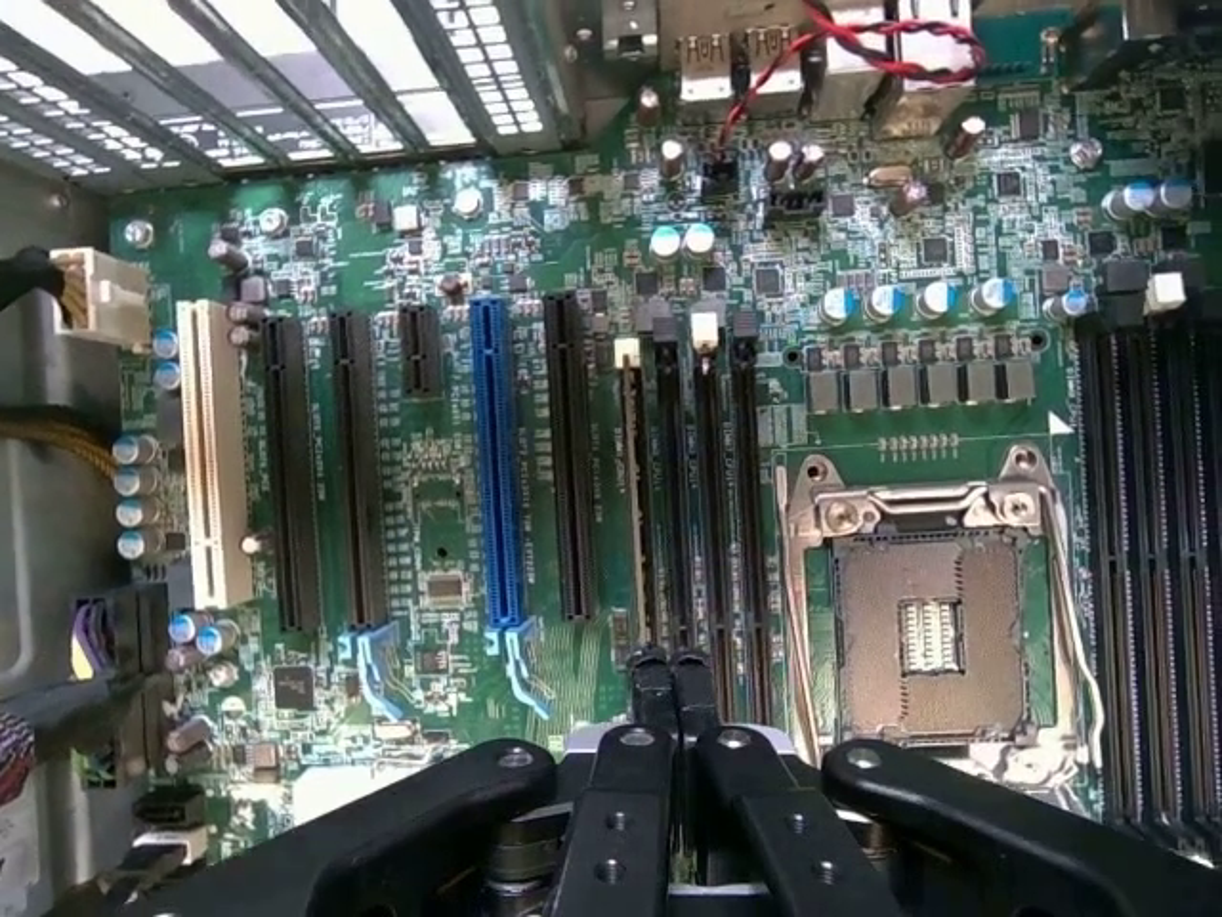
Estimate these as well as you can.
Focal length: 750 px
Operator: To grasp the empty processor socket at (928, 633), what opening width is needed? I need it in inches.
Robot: 1.8
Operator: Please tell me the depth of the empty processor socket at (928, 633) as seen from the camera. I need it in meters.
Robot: 0.205
